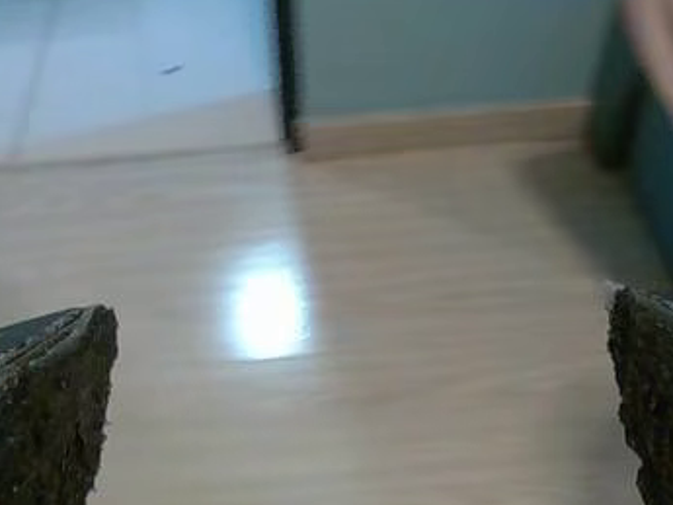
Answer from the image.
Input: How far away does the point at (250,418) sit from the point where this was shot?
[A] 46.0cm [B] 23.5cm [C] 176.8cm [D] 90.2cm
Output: D
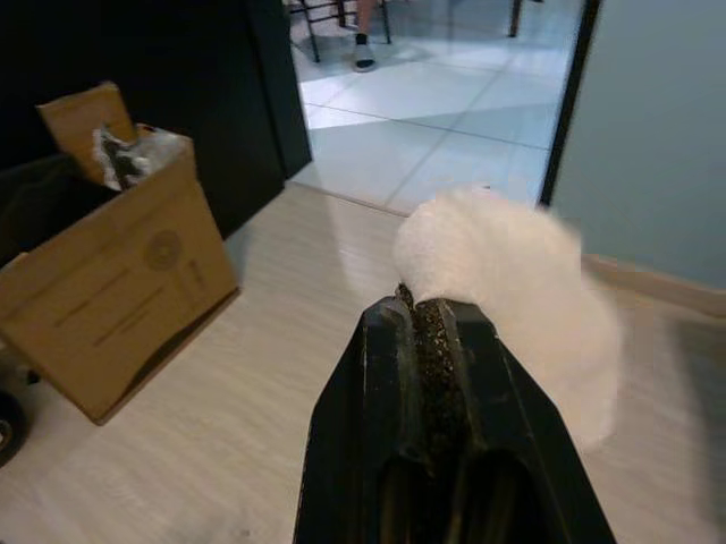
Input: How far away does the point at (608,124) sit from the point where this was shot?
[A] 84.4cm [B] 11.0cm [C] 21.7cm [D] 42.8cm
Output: A
